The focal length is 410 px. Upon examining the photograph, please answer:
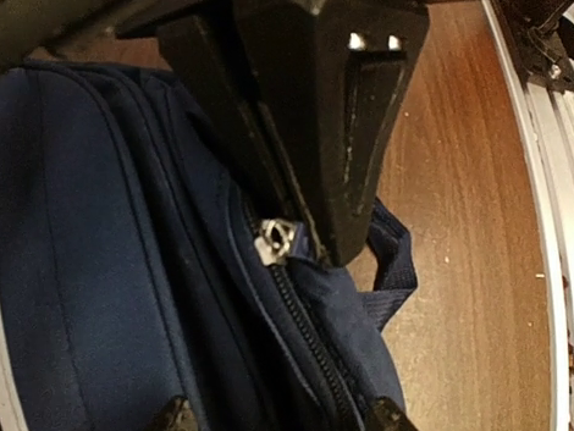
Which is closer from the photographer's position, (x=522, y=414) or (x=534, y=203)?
(x=522, y=414)

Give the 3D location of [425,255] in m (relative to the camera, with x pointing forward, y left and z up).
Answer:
(0.217, -0.076, -0.022)

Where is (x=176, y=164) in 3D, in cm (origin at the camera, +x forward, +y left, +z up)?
(13.0, 3.6, 1.7)

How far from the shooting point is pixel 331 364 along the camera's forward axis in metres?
0.103

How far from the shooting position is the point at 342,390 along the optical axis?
0.330 ft

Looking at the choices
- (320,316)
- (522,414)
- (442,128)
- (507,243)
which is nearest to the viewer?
(320,316)

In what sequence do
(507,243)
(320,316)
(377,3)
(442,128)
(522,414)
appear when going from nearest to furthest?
(377,3) → (320,316) → (522,414) → (507,243) → (442,128)

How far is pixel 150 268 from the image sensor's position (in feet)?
0.388

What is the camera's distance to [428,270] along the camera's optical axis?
0.214 metres

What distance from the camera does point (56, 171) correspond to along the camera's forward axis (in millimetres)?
121

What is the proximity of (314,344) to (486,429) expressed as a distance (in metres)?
0.148

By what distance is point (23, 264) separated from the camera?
4.13 inches

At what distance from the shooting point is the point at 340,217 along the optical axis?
0.347ft

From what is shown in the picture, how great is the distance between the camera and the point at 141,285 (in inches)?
4.49

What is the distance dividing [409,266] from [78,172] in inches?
6.29

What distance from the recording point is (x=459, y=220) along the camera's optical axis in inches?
9.04

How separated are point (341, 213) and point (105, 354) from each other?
0.076m

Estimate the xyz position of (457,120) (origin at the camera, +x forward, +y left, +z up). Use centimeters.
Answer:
(26.3, -11.8, 6.5)

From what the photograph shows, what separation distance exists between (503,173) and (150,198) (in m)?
0.225

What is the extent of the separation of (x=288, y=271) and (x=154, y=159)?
0.060 metres

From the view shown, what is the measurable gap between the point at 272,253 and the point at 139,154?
0.209 feet

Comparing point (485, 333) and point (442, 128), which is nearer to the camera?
point (485, 333)

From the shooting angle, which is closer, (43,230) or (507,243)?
(43,230)
